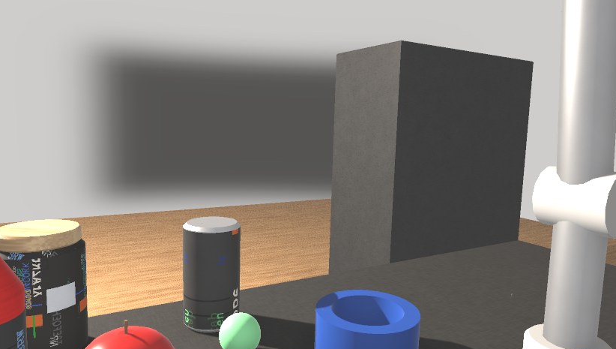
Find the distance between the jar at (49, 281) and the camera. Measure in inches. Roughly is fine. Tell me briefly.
Looks like 16 inches.
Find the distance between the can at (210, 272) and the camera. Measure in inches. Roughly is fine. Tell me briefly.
Looks like 19 inches.
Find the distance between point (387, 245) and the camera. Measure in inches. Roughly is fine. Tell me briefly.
Looks like 72 inches.
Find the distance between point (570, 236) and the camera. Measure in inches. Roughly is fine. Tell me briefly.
Looks like 16 inches.
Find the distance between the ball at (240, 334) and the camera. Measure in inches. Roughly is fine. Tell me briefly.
Looks like 17 inches.
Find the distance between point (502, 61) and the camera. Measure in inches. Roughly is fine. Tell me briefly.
Looks like 80 inches.
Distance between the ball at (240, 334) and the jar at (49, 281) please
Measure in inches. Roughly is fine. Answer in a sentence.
I get 7 inches.
